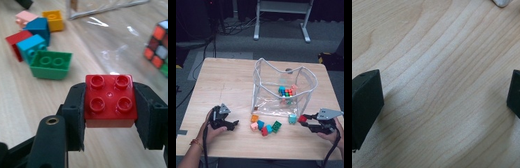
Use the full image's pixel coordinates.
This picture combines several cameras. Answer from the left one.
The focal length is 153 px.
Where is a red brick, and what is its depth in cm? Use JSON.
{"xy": [109, 101], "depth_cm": 9.5}
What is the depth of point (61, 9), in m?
0.316
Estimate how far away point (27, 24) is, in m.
0.223
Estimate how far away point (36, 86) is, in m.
0.196
